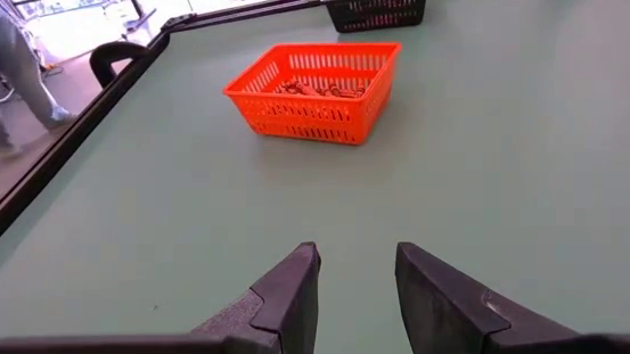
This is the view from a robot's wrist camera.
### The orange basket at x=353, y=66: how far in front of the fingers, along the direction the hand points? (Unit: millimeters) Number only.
328

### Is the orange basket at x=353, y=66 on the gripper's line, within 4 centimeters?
no

